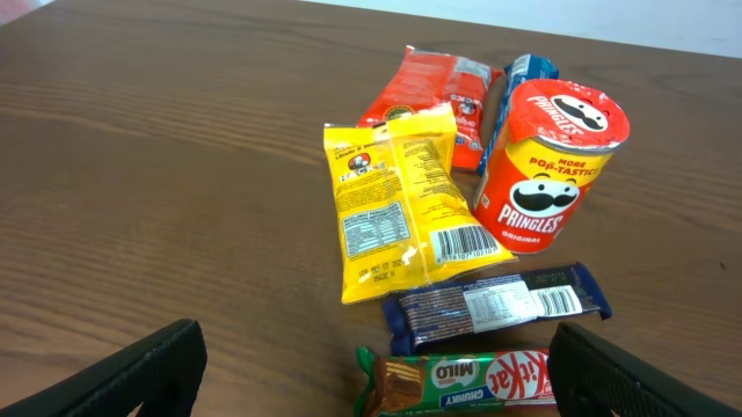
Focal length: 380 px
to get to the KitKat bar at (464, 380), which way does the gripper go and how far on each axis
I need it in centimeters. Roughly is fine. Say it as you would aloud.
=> Five centimetres right, nine centimetres down, six centimetres forward.
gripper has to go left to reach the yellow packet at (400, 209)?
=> No.
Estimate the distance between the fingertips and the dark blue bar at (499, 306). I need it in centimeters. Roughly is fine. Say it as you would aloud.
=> Fifteen centimetres.
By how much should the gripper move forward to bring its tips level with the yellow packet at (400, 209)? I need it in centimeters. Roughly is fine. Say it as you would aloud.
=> Fifteen centimetres.
